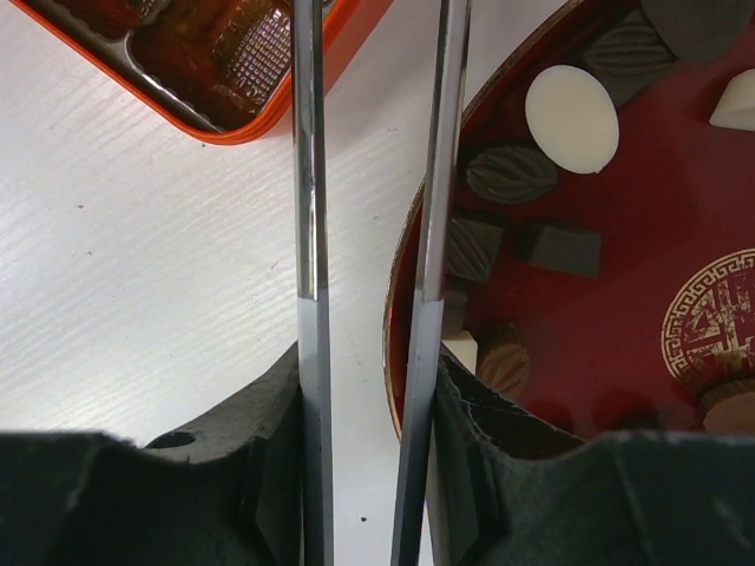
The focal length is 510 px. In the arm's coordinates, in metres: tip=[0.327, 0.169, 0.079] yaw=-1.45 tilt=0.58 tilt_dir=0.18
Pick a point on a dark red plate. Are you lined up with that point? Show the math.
Dark red plate: pixel (739, 274)
Going straight down, the gripper lands at: (377, 274)
Offset right in the picture ≈ 0.145 m
Offset up in the picture ≈ 0.003 m
Picture right, in the arm's axes = (cos(yaw), sin(yaw)) = (cos(-1.45), sin(-1.45)) = (0.121, -0.993)
Picture up, in the arm's axes = (-sin(yaw), cos(yaw)) = (0.993, 0.121)
Move = offset right × picture right + offset up × picture up = 0.145 × (0.121, -0.993) + 0.003 × (0.993, 0.121) = (0.021, -0.144) m
Goal = tip + move = (0.327, 0.169) + (0.021, -0.144) = (0.348, 0.025) m
Distance to move = √(0.021² + (-0.144)²) = 0.146 m
Lined up (within 0.02 m)? 0.146 ≥ 0.02, so no
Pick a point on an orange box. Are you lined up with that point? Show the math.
Orange box: pixel (221, 38)
Going straight down, the gripper lands at: (377, 274)
Offset right in the picture ≈ -0.055 m
Offset up in the picture ≈ 0.091 m
Picture right, in the arm's axes = (cos(yaw), sin(yaw)) = (cos(-1.45), sin(-1.45)) = (0.121, -0.993)
Picture up, in the arm's axes = (-sin(yaw), cos(yaw)) = (0.993, 0.121)
Move = offset right × picture right + offset up × picture up = -0.055 × (0.121, -0.993) + 0.091 × (0.993, 0.121) = (0.084, 0.066) m
Goal = tip + move = (0.327, 0.169) + (0.084, 0.066) = (0.411, 0.235) m
Distance to move = √(0.084² + 0.066²) = 0.107 m
Lined up (within 0.02 m)? 0.107 ≥ 0.02, so no
